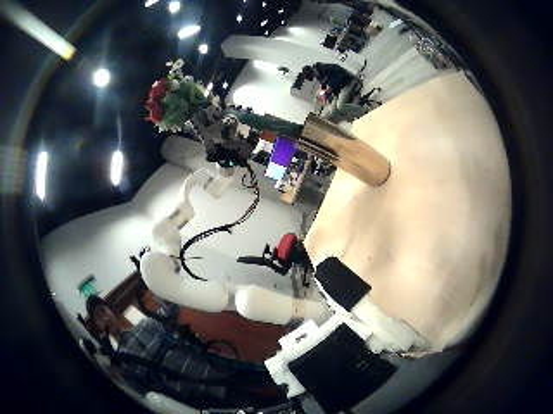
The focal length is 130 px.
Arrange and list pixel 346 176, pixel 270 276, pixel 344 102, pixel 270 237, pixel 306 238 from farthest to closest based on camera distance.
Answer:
pixel 270 237 > pixel 270 276 > pixel 344 102 > pixel 306 238 > pixel 346 176

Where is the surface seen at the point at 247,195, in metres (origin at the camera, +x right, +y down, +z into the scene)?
(-0.562, -0.197, 3.131)

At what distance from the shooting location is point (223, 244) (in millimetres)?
2258

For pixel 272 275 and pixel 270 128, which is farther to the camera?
pixel 272 275

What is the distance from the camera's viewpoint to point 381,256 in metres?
0.233

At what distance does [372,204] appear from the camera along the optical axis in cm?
32.2

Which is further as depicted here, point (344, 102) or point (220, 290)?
point (344, 102)

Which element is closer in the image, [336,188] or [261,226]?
[336,188]

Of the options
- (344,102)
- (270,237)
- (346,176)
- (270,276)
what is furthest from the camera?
(270,237)

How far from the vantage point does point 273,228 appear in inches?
108.78

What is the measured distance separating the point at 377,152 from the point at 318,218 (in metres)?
0.420

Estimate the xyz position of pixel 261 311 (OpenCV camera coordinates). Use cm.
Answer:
(-2.6, 28.5, 28.7)

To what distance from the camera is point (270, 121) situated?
0.307 m

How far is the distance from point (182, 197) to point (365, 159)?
0.589 metres

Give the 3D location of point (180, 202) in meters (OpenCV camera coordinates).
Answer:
(-0.324, -0.005, 0.414)

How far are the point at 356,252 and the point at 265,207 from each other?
2.771m

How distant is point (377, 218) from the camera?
0.286 metres

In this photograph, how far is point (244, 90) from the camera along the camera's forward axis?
148.26 inches

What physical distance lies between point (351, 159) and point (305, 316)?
0.466 metres

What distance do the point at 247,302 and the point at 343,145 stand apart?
0.461 m

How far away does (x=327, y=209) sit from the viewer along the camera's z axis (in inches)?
23.01

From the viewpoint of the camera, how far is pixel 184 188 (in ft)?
1.455

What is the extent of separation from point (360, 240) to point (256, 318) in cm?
35.7
